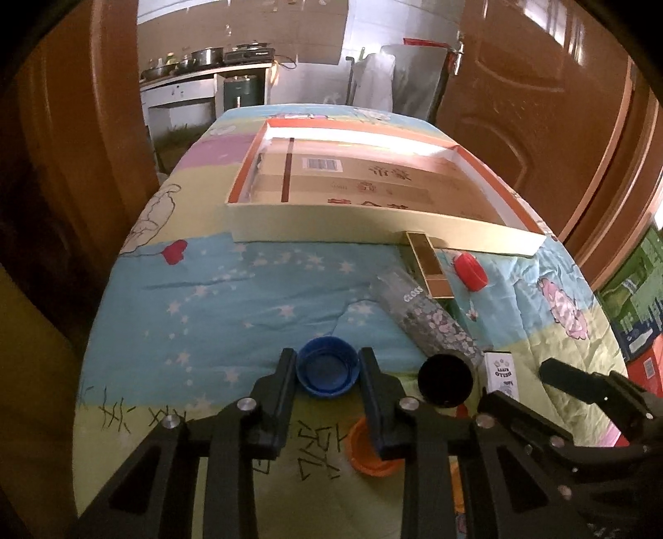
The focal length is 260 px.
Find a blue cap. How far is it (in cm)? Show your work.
Location: (327, 372)
Opposite edges: (324, 335), (331, 398)
Size in the image = √((331 − 324)² + (398 − 335)²) = 63 px
True size ≈ 3.0 cm
Depth = focal length × true size ÷ size in the image = 260 × 3.0 ÷ 63 = 12.4 cm
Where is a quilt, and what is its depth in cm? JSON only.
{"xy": [249, 299], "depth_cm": 14.7}
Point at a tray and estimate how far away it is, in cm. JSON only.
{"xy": [315, 226], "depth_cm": 17.2}
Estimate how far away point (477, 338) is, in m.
0.136
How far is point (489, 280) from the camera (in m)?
0.179
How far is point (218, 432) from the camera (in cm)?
6.3
